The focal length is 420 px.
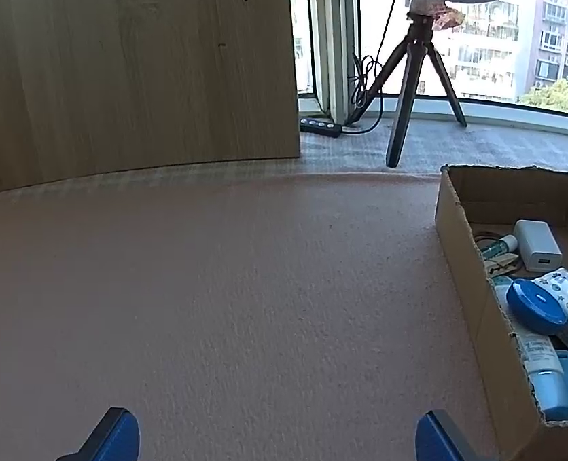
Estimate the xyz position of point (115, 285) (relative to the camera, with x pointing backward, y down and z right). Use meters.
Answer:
(-0.366, 0.047, -0.156)

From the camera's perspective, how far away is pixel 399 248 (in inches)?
14.78

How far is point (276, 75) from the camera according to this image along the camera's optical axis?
48.1 centimetres

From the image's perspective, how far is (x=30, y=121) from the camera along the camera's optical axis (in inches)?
20.36

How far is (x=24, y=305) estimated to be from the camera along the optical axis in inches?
13.99

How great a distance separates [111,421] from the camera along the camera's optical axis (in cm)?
9.2

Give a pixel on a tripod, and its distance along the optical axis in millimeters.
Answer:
[418, 39], 467 millimeters

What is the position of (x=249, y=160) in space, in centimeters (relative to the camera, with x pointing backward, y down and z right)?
(-53.3, -9.0, -4.3)

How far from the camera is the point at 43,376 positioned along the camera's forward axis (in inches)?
11.29

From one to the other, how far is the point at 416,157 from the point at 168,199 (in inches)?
12.18

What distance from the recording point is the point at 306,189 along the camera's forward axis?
18.22 inches

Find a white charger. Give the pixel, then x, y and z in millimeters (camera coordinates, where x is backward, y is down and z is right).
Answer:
(537, 244), at (-323, 4, 224)

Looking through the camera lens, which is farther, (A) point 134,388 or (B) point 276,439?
(A) point 134,388

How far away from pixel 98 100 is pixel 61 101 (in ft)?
0.194

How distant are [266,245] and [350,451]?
210 mm

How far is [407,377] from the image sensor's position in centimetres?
26.7

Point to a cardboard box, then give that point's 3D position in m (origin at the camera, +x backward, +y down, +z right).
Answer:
(473, 305), at (-0.283, 0.051, 0.140)

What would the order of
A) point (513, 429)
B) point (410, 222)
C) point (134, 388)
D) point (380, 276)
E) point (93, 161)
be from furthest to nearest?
point (93, 161)
point (410, 222)
point (380, 276)
point (134, 388)
point (513, 429)

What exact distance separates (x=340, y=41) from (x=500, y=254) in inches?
14.16

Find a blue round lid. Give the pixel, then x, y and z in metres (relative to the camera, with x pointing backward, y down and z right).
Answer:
(536, 307), at (-0.245, 0.045, 0.172)

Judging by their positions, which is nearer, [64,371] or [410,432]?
[410,432]
